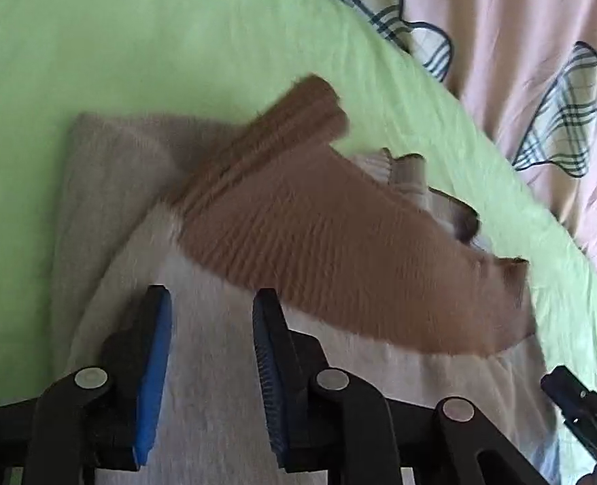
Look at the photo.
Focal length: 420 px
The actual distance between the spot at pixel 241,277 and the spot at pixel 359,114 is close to 182 mm.
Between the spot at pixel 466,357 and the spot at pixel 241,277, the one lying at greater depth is the spot at pixel 466,357.
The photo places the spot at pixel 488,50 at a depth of 370 mm.
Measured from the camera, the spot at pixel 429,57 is 377 mm away.
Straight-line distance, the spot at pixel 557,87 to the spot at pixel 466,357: 359 mm.
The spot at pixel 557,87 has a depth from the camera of 404 mm.
